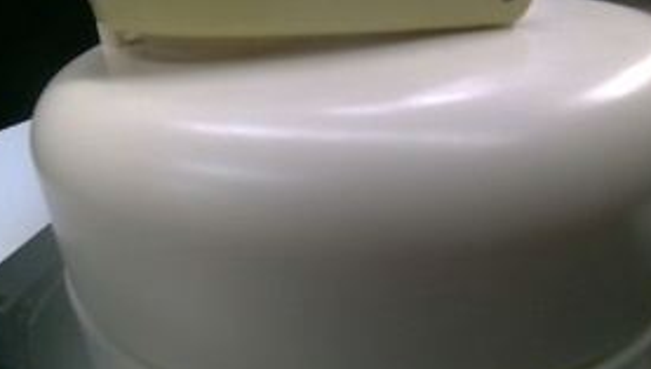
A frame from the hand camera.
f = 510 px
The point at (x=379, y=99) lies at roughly 4.7 centimeters from the camera.
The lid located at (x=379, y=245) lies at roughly 4.2 centimeters from the camera.
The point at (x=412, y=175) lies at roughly 4.3 centimeters from the camera.
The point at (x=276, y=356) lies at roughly 4.7 centimeters from the camera.
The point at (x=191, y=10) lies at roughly 5.2 centimeters from the camera.
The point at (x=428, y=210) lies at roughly 4.2 centimeters from the camera.
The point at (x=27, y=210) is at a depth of 31.3 centimeters.
